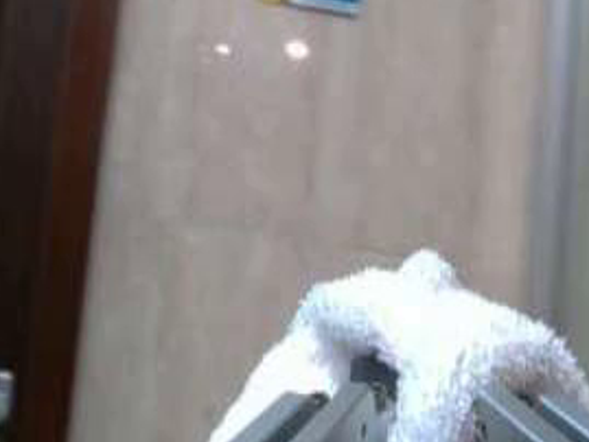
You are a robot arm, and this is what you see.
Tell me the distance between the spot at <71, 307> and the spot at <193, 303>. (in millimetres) ~145 millimeters.
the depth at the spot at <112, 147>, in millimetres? ~933 millimeters.
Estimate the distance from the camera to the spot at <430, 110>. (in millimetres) ~924 millimeters.
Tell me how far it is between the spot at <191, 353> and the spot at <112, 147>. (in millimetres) ~219 millimeters.
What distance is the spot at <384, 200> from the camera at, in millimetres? ~920 millimeters.
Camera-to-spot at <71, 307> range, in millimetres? ~911 millimeters.
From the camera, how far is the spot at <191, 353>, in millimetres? ~919 millimeters.
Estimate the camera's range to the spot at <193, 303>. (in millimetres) ~921 millimeters.
